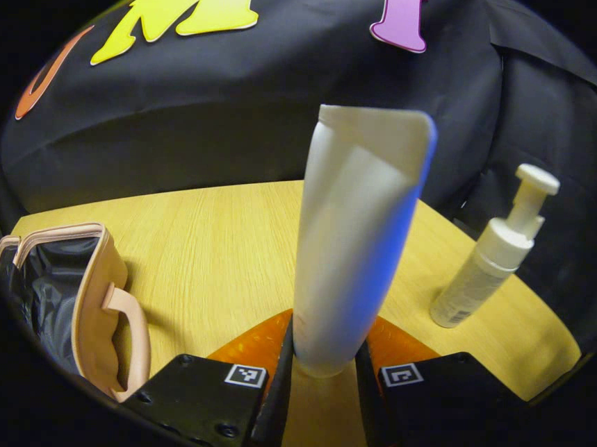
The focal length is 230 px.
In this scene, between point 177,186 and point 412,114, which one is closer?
point 412,114

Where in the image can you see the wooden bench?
[219,241]

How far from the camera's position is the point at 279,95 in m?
0.31

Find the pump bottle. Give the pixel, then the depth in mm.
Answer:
[490,255], 109 mm

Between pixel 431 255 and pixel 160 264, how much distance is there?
34.9 cm

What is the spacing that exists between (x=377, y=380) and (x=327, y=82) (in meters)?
0.43

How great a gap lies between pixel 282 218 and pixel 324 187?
259mm

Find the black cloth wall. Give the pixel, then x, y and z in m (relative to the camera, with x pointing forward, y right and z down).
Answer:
(198,123), at (0.303, -0.172, -0.182)

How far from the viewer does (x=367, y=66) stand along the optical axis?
29.4 cm

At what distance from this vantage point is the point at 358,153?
5.2 cm

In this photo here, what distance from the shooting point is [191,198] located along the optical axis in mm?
356

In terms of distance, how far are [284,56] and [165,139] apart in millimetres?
252

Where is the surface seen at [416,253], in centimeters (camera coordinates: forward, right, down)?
(25.9, 15.5, 4.7)

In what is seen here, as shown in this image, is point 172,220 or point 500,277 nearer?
point 500,277

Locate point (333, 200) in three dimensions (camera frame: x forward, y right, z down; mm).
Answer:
(60, 10, -7)

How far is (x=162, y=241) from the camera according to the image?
0.861ft

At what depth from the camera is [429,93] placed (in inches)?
13.64

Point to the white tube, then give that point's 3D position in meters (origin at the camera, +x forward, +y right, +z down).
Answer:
[351,241], at (0.059, 0.014, 0.006)

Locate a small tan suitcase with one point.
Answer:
(87, 298)

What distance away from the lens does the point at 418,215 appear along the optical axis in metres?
0.34

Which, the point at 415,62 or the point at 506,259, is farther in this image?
the point at 415,62

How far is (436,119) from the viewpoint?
392mm
